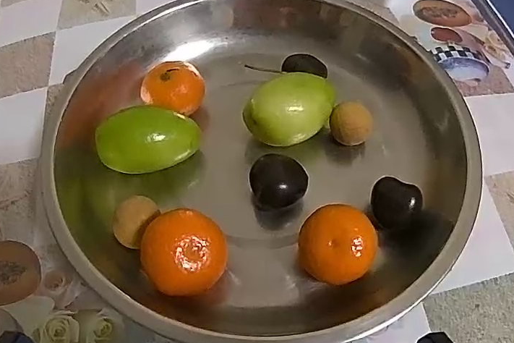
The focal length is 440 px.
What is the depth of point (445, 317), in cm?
19.9
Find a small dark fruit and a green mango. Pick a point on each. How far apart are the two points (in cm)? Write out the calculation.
Small dark fruit: pixel (277, 179), depth ≈ 21.6 cm
Green mango: pixel (136, 140), depth ≈ 22.8 cm
Difference in the image plane ≈ 7.5 cm
Depth difference = 22.8 - 21.6 = 1.2 cm
Straight-line distance = √(difference in the image plane² + depth difference²) = √(7.5² + 1.2²) = 7.6 cm
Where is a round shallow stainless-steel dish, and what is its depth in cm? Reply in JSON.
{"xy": [265, 307], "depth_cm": 21.0}
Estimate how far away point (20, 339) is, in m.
0.094
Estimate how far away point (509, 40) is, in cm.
29.1
